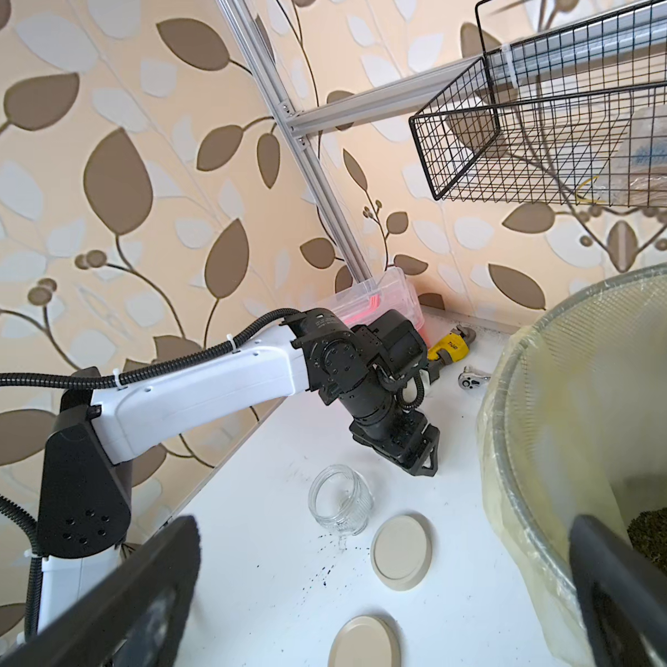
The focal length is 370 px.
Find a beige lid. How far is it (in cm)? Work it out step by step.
Location: (402, 543)
Edges: (373, 567), (429, 539)
Size in the image = √((429 - 373)² + (567 - 539)²) = 63 px
True size ≈ 8.3 cm
Depth = focal length × true size / size in the image = 370 × 8.3 / 63 = 48.7 cm
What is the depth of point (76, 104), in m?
0.580
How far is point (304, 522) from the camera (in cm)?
60.2
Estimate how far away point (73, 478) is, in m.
0.305
